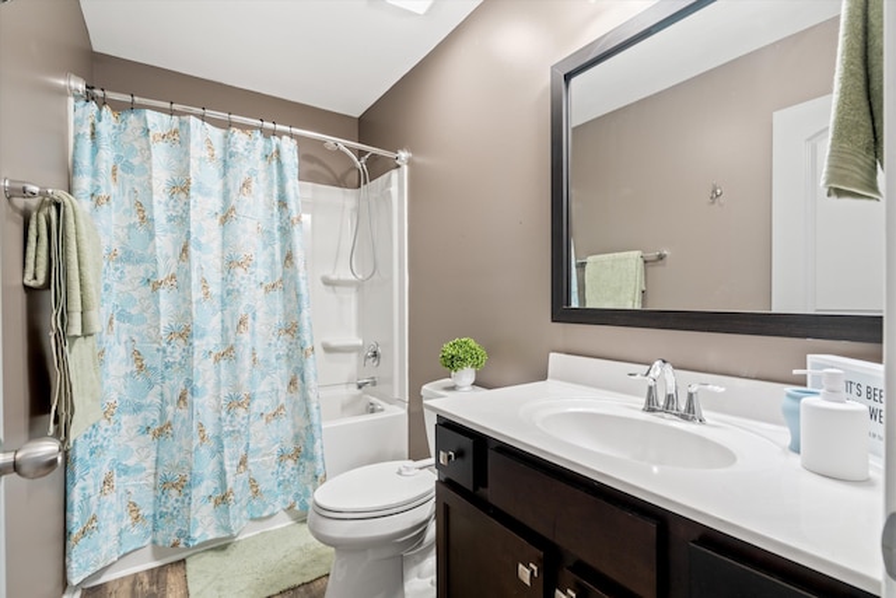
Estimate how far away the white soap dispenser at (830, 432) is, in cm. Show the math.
Opposite edges: (833, 368), (835, 479)
True span ≈ 17.2 cm
Span in the image = sqrt((835 - 833)^2 + (479 - 368)^2) = 111 px
Focal length ≈ 420 px
Depth = focal length * true span / span in the image = 420 * 17.2 / 111 = 65.1 cm
